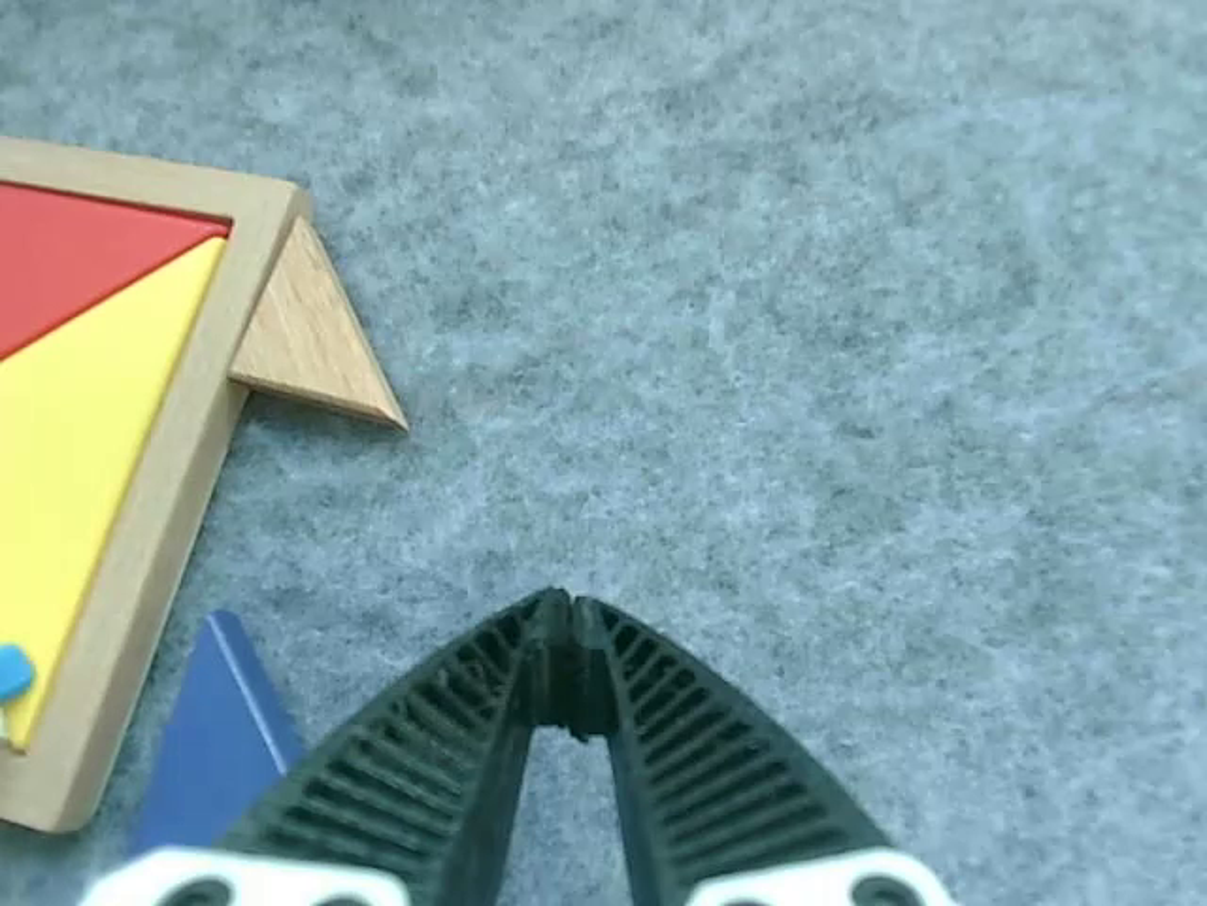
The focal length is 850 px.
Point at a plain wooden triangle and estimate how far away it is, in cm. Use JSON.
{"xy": [312, 340], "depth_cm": 15.5}
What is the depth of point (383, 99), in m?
0.178
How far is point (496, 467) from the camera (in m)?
0.154
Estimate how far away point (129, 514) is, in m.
0.151
